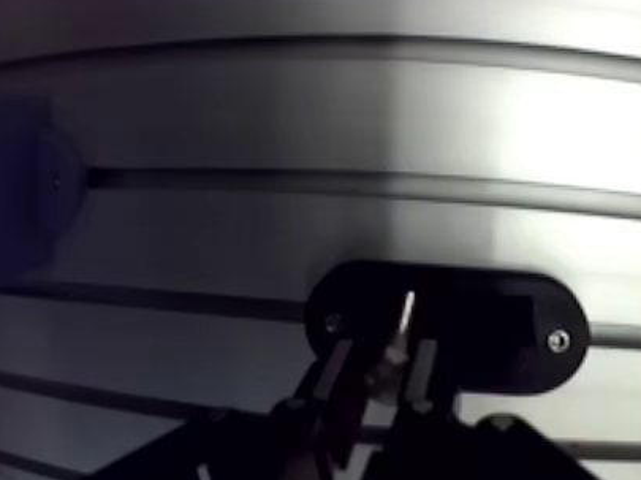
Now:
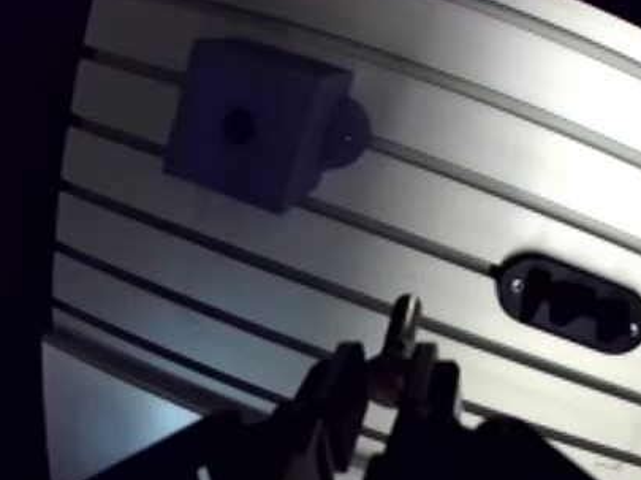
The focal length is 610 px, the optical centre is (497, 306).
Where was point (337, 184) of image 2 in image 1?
[76, 253]
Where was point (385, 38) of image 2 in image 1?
[77, 36]
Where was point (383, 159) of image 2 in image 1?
[113, 194]
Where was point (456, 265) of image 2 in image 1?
[242, 318]
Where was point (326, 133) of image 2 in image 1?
[25, 184]
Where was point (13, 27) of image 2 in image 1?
out of view
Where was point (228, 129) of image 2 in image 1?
out of view
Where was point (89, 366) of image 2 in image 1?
out of view
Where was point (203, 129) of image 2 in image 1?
out of view
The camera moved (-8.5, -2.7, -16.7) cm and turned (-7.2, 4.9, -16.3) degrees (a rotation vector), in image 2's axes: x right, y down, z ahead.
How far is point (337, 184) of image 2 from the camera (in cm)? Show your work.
In image 1: (76, 253)
Lens distortion: too large to triangulate
Depth by eye ≈ 36.1 cm
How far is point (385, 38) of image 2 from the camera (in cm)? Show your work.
In image 1: (77, 36)
Lens distortion: too large to triangulate
Depth by eye ≈ 32.6 cm
